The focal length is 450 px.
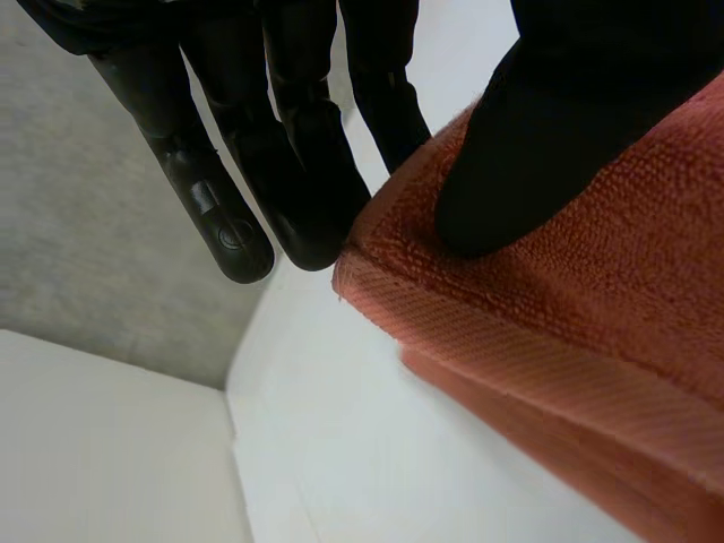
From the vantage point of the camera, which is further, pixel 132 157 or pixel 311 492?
pixel 132 157

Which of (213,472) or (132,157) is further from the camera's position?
(132,157)

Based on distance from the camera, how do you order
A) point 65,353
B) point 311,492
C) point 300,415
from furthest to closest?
point 65,353 > point 300,415 > point 311,492

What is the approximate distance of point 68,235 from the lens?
0.55 meters

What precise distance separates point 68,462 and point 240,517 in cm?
15.7

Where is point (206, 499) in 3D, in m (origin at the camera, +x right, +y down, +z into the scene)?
(-0.146, 0.209, 0.412)

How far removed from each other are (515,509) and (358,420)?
0.14 m

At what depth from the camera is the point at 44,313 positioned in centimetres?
56.1

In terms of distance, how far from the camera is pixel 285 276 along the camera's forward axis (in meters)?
0.61

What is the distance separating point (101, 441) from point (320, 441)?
235 millimetres

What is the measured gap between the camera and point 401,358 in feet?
0.99

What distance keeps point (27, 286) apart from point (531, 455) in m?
0.61

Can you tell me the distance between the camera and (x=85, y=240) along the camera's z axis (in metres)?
0.56

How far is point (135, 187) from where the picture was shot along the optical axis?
56.9 centimetres

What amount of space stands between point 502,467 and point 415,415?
71 mm

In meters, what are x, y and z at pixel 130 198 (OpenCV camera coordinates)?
(-0.300, -0.099, 0.569)

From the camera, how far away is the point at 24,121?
51.0 cm

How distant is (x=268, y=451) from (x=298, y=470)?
2.88 inches

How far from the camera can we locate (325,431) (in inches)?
13.76

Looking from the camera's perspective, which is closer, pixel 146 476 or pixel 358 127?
pixel 146 476

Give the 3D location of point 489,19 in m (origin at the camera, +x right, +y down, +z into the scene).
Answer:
(0.112, -0.227, 0.390)

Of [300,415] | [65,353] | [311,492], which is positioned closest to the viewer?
[311,492]

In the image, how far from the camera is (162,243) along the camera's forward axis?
1.956ft
